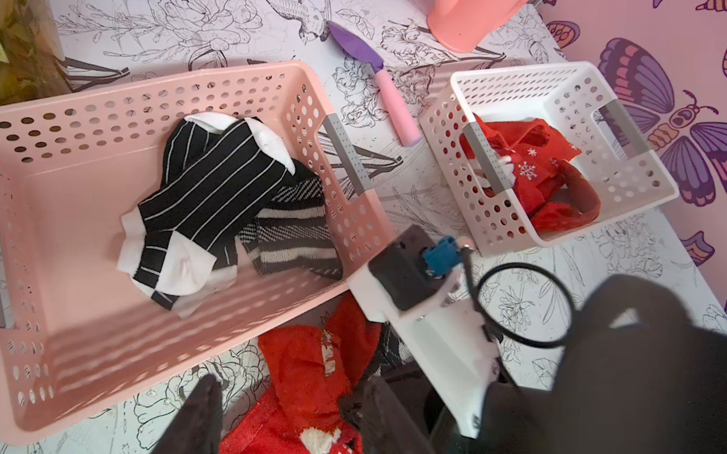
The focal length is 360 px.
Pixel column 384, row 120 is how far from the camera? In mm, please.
approx. 484 mm
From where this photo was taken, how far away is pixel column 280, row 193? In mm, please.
approx. 369 mm
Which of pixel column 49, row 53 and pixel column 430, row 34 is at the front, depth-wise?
pixel column 49, row 53
